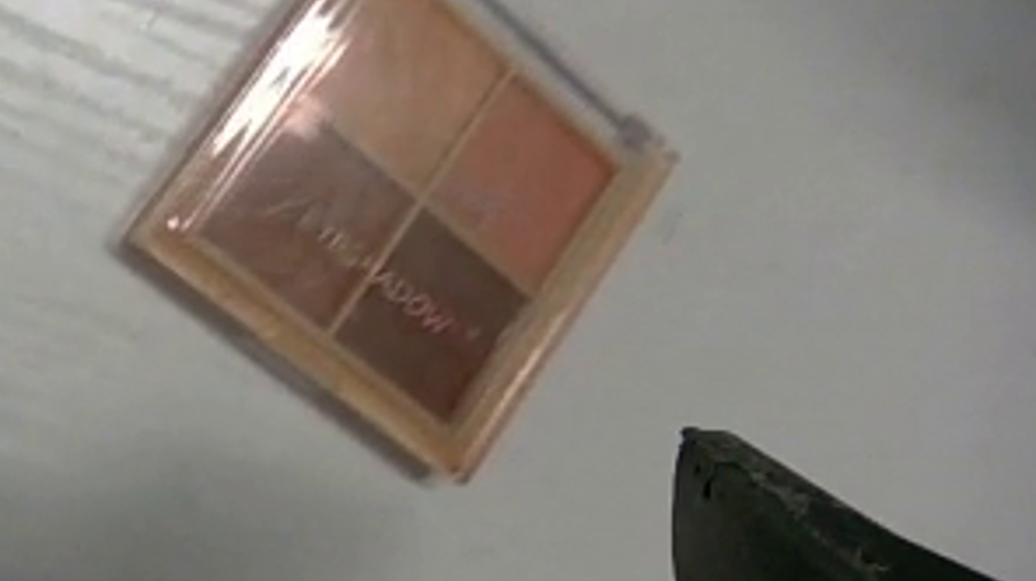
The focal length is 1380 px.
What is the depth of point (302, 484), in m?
0.22
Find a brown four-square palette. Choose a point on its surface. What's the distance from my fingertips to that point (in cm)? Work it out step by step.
Where the fingertips would meet: pixel (284, 458), depth ~ 14.9 cm
Brown four-square palette: pixel (404, 201), depth ~ 21.8 cm
Ahead = object depth - fingertip depth = 21.8 - 14.9 = 6.9 cm
Right of the fingertips ~ 1.6 cm
Down from the fingertips ~ -3.3 cm
Distance = sqrt(ahead**2 + right**2 + down**2) = sqrt(6.9**2 + 1.6**2 + (-3.3)**2) = 7.8 cm
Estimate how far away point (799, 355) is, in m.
0.26
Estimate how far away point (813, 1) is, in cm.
25.3
